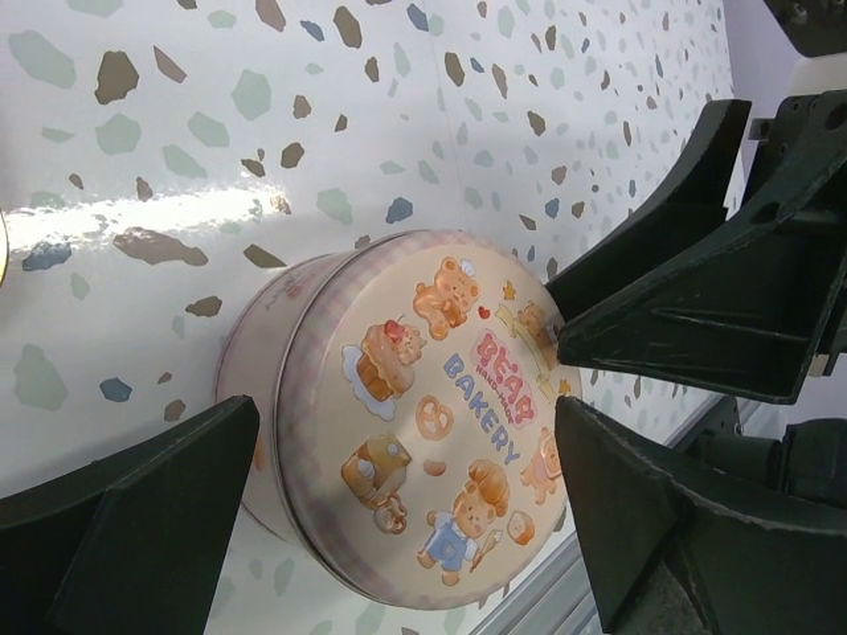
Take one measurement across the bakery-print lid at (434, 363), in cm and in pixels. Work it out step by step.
True span ~ 12.5 cm
Edge pixels: (401, 604), (452, 233)
Span in pixels = sqrt((452 - 401)**2 + (604 - 233)**2) = 374 px
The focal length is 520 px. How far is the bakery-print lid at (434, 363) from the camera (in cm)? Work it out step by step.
Distance = focal length * true span / span in pixels = 520 * 12.5 / 374 = 17.4 cm
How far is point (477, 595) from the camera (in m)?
0.180
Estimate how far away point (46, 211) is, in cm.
16.3
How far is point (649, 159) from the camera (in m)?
0.455
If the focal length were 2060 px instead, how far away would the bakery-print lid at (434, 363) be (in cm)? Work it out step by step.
Distance = focal length * true span / span in pixels = 2060 * 12.5 / 374 = 68.9 cm
